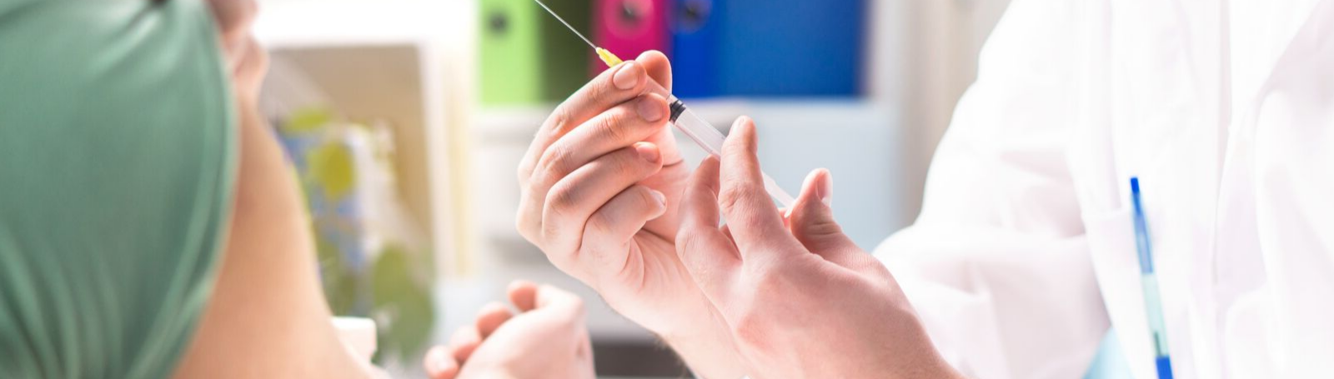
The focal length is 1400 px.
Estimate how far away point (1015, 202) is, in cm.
67.2
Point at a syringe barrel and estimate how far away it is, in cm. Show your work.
Pixel: (709, 137)
Edges: (649, 86), (791, 206)
Size in the image = √((791 - 649)² + (206 - 86)²) = 186 px
Actual size ≈ 7.5 cm
Distance = focal length × actual size / size in the image = 1400 × 7.5 / 186 = 56.5 cm
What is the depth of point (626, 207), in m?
0.571
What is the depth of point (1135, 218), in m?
0.602
